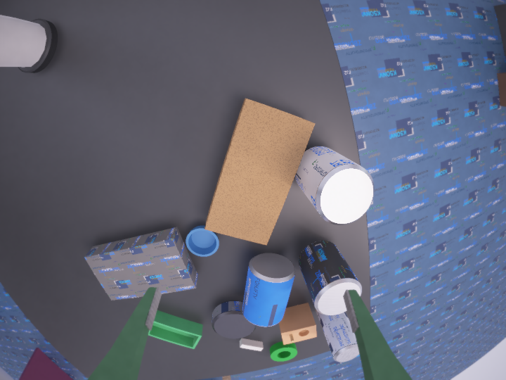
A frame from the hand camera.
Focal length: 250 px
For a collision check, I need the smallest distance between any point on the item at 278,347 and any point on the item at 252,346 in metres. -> 0.029 m
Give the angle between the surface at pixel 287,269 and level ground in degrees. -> 90°
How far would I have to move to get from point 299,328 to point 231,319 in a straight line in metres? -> 0.124 m
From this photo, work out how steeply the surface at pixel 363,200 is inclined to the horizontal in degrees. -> 0°
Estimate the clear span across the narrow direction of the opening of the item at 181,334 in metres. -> 0.045 m
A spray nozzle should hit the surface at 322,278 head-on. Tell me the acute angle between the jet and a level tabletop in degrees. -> 0°
